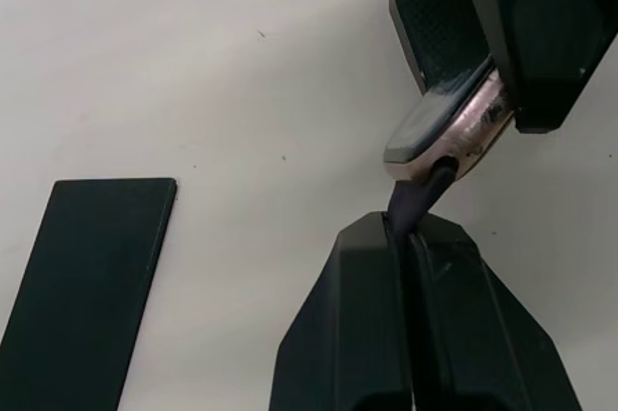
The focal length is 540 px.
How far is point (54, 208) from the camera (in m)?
0.223
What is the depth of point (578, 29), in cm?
7.4
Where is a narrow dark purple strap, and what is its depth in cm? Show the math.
Pixel: (410, 199)
Endpoints: (389, 225), (445, 158)
Span in pixels = √((445 - 389)² + (225 - 158)²) = 87 px
True span ≈ 1.4 cm
Distance from the camera = focal length × true span / span in pixels = 540 × 1.4 / 87 = 8.7 cm
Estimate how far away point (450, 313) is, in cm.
6.6
